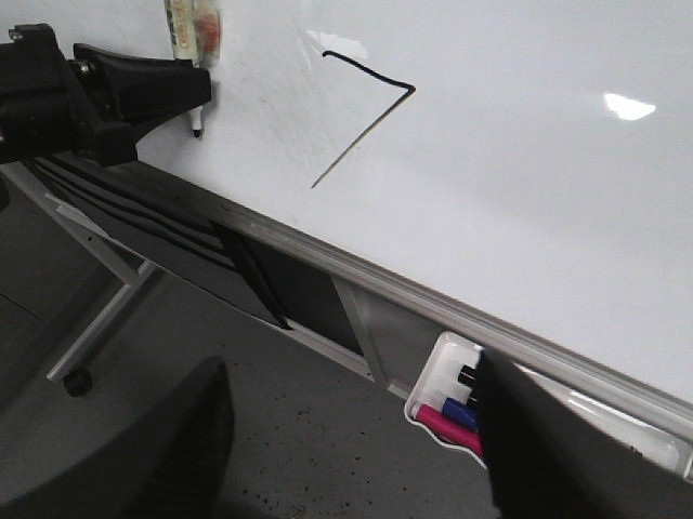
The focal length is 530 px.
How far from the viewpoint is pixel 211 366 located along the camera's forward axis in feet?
0.347

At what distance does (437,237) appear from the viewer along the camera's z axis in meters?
0.313

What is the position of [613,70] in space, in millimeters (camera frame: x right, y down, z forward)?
(119, -81, 243)

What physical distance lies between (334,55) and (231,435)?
0.257 meters

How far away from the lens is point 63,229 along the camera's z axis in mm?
1188

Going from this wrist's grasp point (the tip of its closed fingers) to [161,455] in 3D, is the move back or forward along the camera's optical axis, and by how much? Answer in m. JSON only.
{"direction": "back", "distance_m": 0.042}

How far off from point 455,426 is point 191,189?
282 millimetres

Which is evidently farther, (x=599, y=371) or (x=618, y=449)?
(x=599, y=371)

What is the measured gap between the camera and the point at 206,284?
2.673 feet

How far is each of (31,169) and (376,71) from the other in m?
0.826

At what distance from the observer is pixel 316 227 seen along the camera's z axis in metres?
0.359

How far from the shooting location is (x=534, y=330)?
0.975 ft

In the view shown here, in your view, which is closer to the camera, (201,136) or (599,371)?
(599,371)

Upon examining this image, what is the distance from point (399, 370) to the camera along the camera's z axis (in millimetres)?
655

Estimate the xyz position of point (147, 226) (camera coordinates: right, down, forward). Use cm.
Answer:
(-26.6, -2.9, 69.7)

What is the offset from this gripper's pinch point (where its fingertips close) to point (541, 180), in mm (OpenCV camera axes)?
(97, -67, 156)

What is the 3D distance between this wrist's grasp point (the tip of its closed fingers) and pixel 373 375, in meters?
0.608

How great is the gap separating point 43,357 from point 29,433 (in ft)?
0.579

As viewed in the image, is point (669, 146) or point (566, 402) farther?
point (566, 402)

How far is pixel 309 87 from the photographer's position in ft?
1.083

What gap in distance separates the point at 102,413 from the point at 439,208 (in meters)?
1.225

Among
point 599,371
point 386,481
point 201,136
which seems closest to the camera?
point 599,371

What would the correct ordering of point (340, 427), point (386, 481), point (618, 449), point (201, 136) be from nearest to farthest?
point (618, 449) < point (201, 136) < point (386, 481) < point (340, 427)

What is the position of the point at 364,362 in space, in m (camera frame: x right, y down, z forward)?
(0.019, 0.158, 0.729)

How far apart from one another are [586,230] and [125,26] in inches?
13.56

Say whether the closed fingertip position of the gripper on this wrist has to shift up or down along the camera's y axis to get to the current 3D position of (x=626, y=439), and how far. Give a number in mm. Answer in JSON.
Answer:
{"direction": "down", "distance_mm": 112}

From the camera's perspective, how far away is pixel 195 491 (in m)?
0.088
